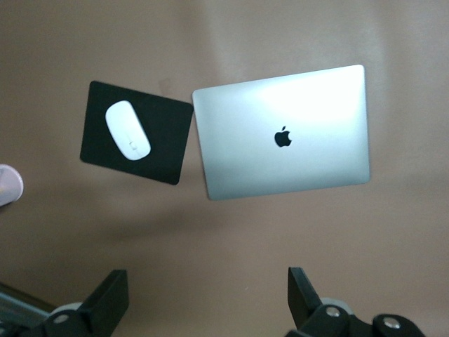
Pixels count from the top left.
**Which direction, right or left, in the image should the silver-grey laptop at (284, 133) be carried to place it onto the white mouse at (125, 128)?**
Left

**Which of the silver-grey laptop at (284, 133) or the white mouse at (125, 128) would leave less free room in a box after being packed?**
The silver-grey laptop

**When swapping the white mouse at (125, 128) and the silver-grey laptop at (284, 133), which object travels toward the right of the frame: the silver-grey laptop at (284, 133) or the white mouse at (125, 128)?**
The white mouse

